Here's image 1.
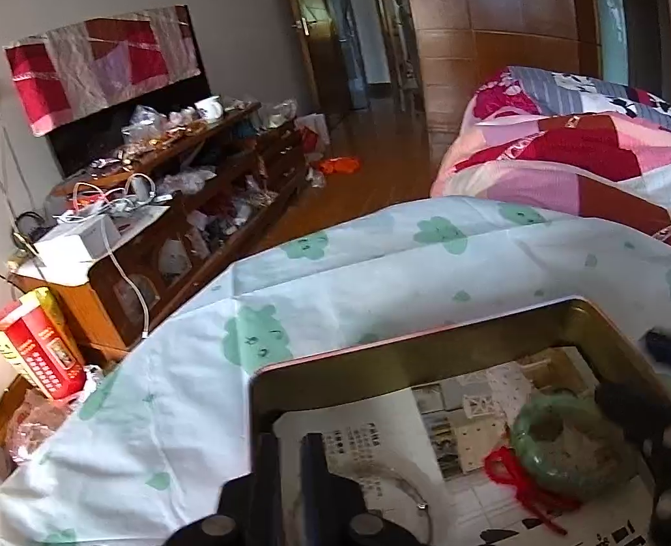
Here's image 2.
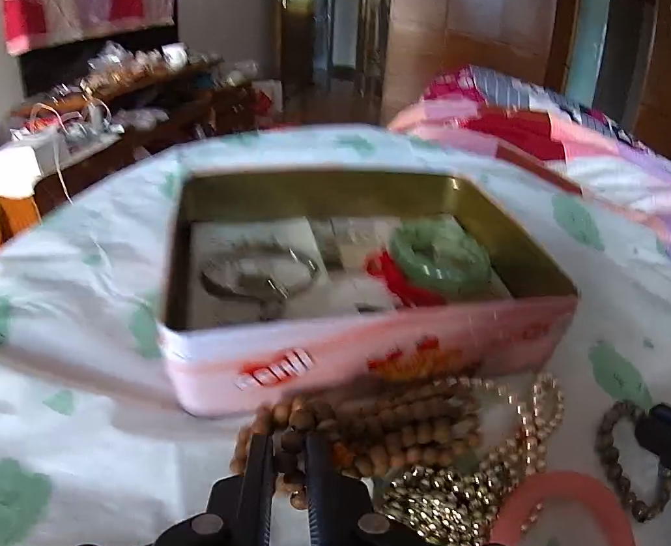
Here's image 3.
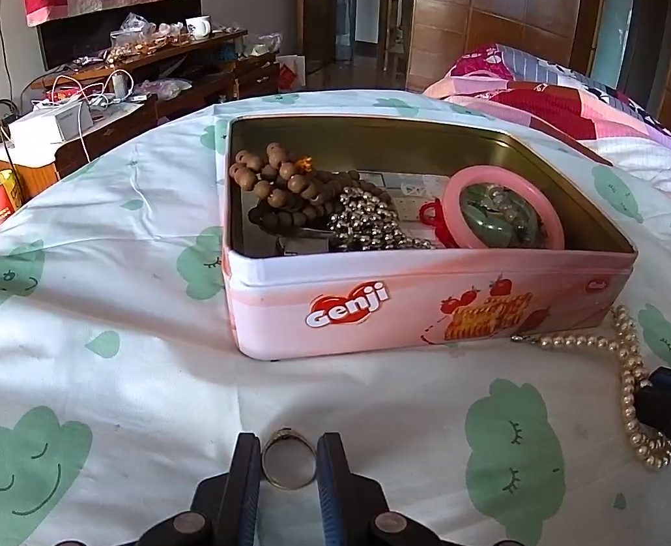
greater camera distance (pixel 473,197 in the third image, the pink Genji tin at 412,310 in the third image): pixel 473,197 in the third image
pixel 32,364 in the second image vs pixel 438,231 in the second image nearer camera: pixel 32,364 in the second image
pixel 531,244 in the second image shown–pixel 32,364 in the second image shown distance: 274 mm
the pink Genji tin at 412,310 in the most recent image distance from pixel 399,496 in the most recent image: 67 mm
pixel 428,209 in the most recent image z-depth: 242 mm
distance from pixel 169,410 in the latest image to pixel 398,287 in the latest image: 89 mm
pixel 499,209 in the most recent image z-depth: 217 mm
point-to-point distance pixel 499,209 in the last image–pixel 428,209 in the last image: 45 mm
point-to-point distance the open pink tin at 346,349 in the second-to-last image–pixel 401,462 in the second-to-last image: 46 mm
